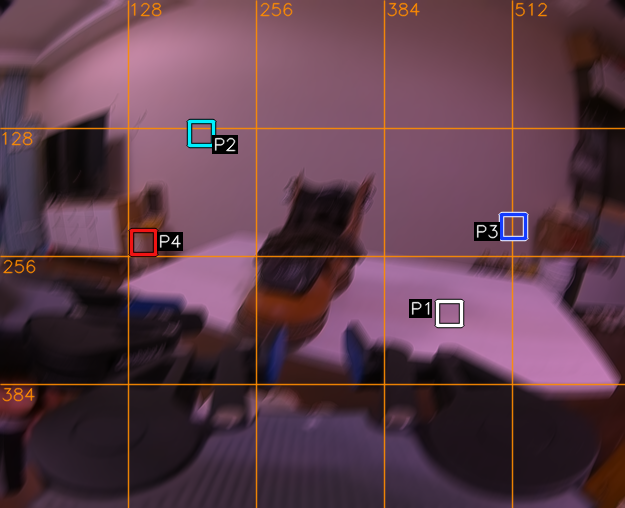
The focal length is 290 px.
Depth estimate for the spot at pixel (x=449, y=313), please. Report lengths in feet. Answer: 1.1 ft
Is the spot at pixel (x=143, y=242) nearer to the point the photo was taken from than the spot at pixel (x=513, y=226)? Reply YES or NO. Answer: NO
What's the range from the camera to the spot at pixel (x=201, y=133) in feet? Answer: 6.1 ft
